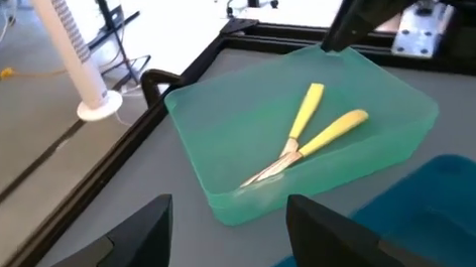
How far does the TCP still need to travel forward to reach the level of the blue tray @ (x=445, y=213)?
About 16.9 cm
How far should the end effector advance along its axis to be level with the yellow handle @ (x=351, y=120)?
About 28.1 cm
can u tell if the blue tray is left or right of gripper
Right
how far left-right is the yellow handle @ (x=351, y=120) relative to the hand
17.1 cm to the right
